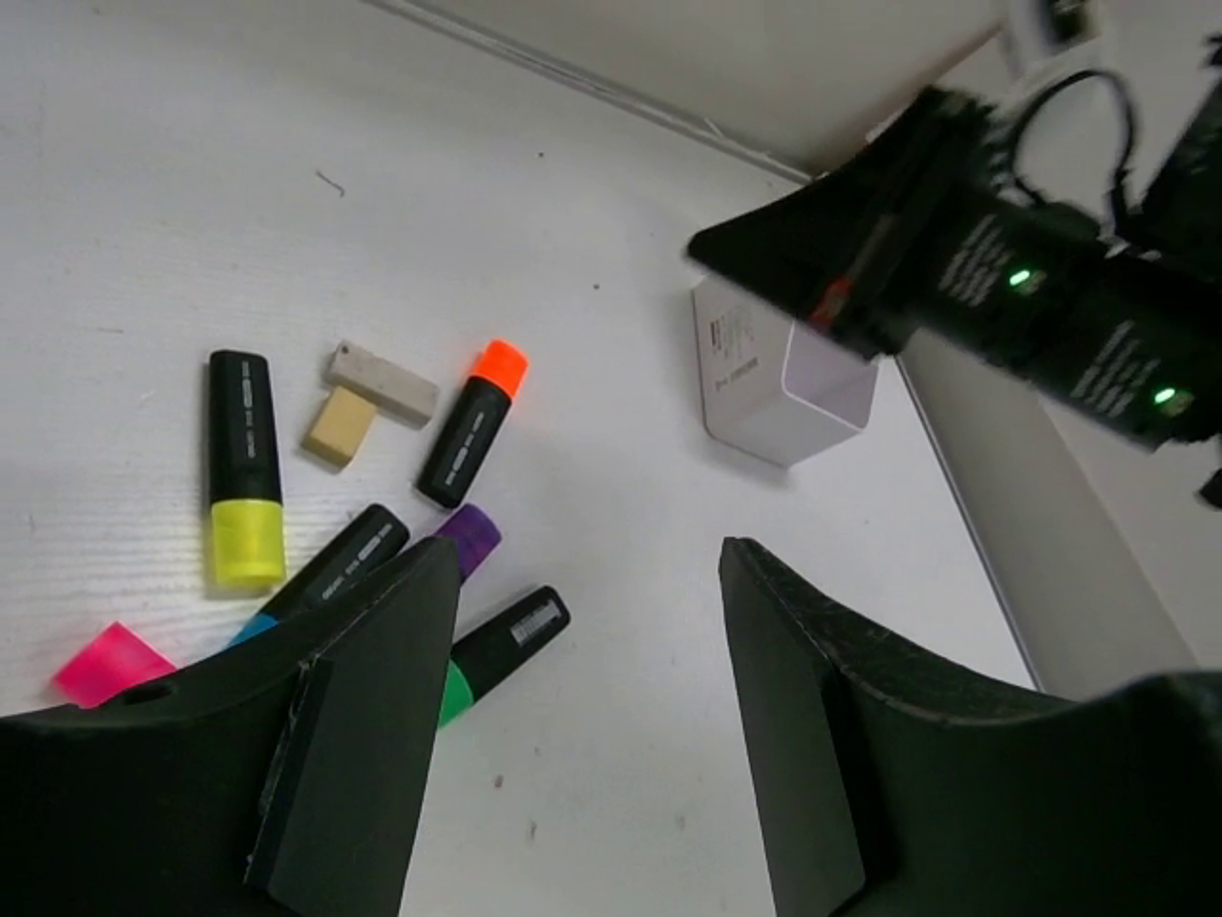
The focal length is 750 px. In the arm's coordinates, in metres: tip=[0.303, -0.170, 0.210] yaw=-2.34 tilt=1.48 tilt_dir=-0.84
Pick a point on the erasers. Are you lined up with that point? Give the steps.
Erasers: at (363, 404)
Where the gripper would land if lowered vertically: (285, 740)
Gap right in the image: about -0.001 m
Gap up in the image: about 0.152 m
Image right, in the arm's axes = (cos(yaw), sin(yaw)) = (cos(-2.34), sin(-2.34)) = (-0.696, -0.718)
Image up, in the arm's axes = (-sin(yaw), cos(yaw)) = (0.718, -0.696)
Move = gap right * image right + gap up * image up = -0.001 * (-0.696, -0.718) + 0.152 * (0.718, -0.696) = (0.110, -0.105) m
New position = tip + move = (0.303, -0.170) + (0.110, -0.105) = (0.413, -0.275) m
Length of the move = sqrt(0.110^2 + (-0.105)^2) = 0.152 m
Lined up (within 0.02 m)? 0.152 >= 0.02, so no
